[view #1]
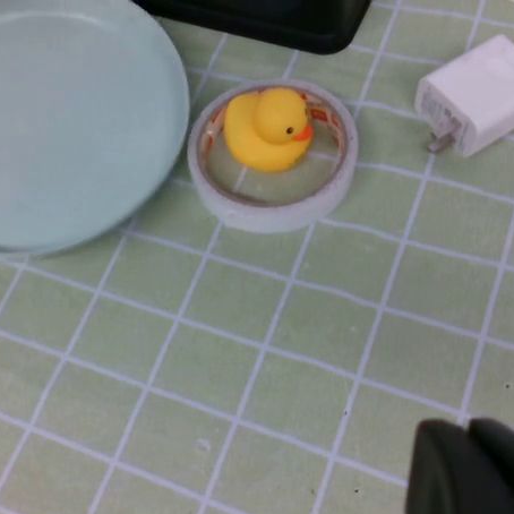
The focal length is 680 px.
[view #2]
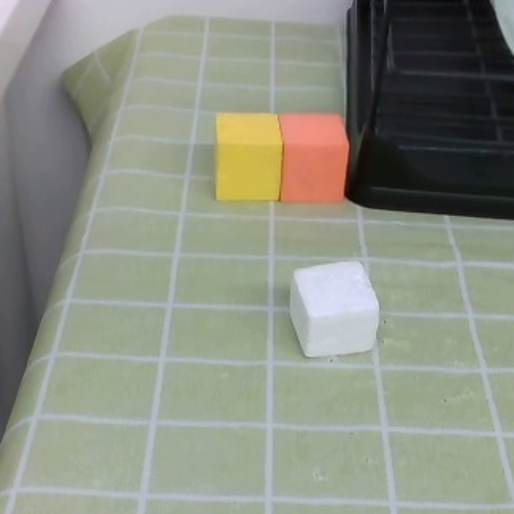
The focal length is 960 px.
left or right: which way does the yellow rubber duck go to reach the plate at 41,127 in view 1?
left
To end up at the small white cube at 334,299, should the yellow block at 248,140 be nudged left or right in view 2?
right
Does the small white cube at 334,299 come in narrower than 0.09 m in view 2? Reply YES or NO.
YES
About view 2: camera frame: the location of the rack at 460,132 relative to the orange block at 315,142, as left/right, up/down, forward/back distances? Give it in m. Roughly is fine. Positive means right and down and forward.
(0.09, -0.02, 0.05)
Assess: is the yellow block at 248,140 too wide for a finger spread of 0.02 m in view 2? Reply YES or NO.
YES
